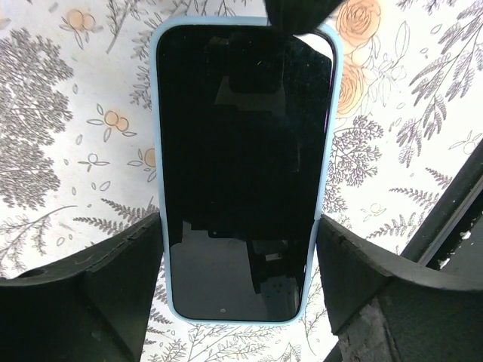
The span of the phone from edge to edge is 7.4cm.
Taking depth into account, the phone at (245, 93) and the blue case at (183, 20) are 3.4cm apart.
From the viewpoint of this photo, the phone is 11.6cm away.
